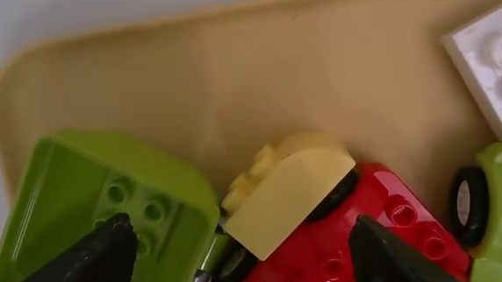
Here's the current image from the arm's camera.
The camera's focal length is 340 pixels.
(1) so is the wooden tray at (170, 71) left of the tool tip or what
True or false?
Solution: True
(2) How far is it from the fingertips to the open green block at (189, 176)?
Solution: 0.040 m in a straight line.
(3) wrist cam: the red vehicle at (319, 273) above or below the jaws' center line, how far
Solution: Shift 0.035 m down to line up.
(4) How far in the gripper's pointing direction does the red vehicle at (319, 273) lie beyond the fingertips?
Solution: Estimated 0.014 m.
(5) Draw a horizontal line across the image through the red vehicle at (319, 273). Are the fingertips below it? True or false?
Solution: False.
